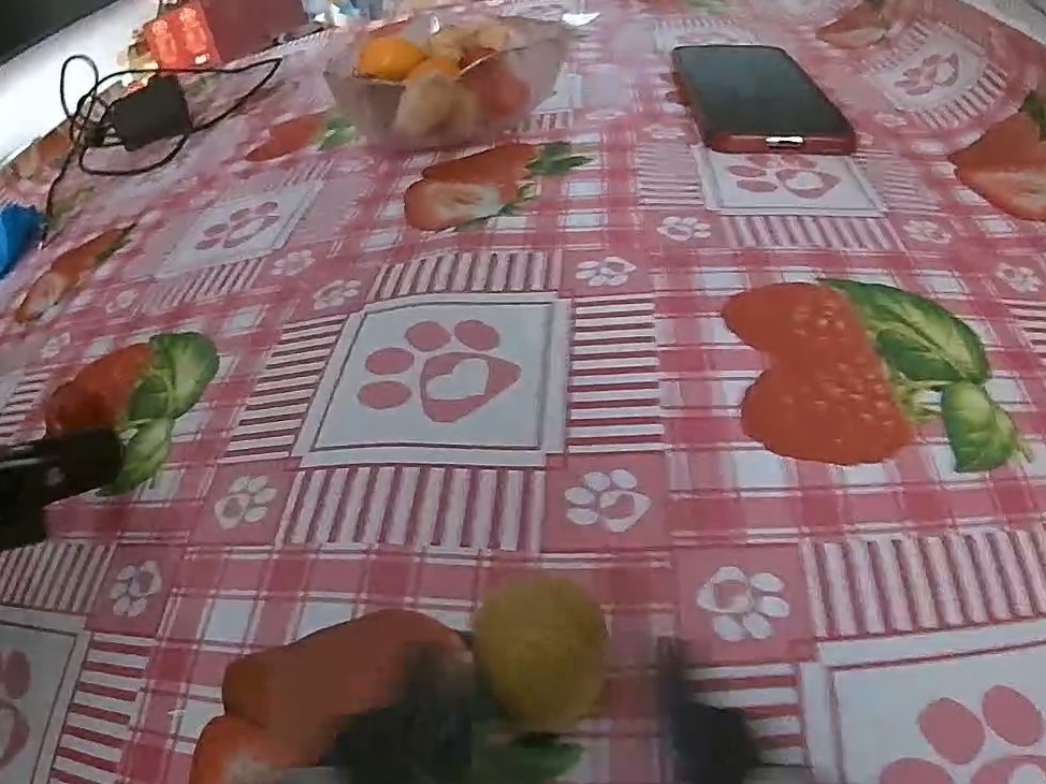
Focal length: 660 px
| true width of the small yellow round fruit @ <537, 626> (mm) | 23 |
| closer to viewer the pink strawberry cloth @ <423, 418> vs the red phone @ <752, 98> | pink strawberry cloth |
